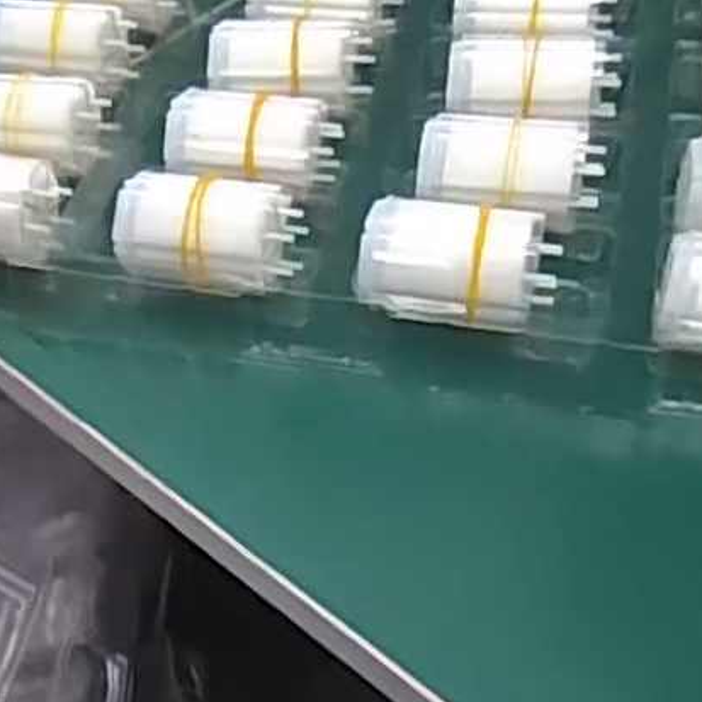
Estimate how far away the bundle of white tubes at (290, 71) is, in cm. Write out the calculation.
Endpoints: (209, 34), (371, 66)
Actual span ≈ 6.8 cm
Span in the image = √((371 - 209)² + (66 - 34)²) = 165 px
Focal length ≈ 1100 px
Distance = focal length × actual span / span in the image = 1100 × 6.8 / 165 = 45.3 cm
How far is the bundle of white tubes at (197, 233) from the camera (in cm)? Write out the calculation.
Endpoints: (115, 203), (307, 231)
Actual span ≈ 6.9 cm
Span in the image = √((307 - 115)² + (231 - 203)²) = 194 px
Distance = focal length × actual span / span in the image = 1100 × 6.9 / 194 = 39.1 cm
